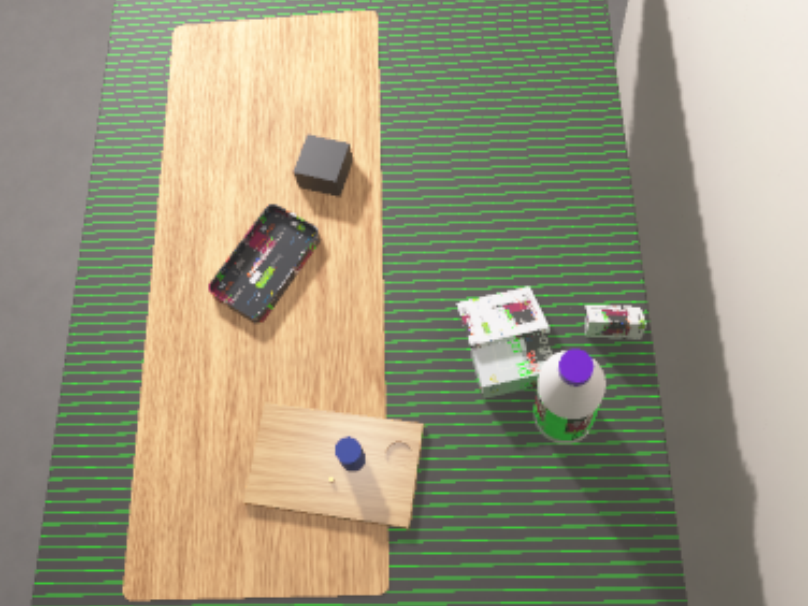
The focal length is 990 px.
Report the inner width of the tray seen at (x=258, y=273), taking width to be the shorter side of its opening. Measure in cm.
~6.8cm
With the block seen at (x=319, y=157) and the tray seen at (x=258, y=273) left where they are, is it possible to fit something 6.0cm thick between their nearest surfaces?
no
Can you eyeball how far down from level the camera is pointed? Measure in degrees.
~68 deg
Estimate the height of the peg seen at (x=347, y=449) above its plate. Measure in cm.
~4.1cm
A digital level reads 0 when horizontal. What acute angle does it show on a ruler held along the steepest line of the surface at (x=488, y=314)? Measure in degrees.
~37 deg
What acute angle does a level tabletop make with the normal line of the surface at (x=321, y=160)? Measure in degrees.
~90 deg
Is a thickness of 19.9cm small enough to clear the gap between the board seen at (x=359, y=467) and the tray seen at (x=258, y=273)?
no
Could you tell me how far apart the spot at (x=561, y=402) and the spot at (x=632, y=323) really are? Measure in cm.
~15.2cm
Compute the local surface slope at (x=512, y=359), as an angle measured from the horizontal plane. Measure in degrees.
~0 deg
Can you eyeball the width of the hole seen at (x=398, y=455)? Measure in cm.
~2.7cm
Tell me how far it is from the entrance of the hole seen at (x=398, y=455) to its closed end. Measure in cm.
~0.5cm
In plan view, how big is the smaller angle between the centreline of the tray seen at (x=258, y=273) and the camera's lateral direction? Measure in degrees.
~58 deg
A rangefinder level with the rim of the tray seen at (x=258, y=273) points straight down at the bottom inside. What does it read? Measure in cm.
~1.7cm
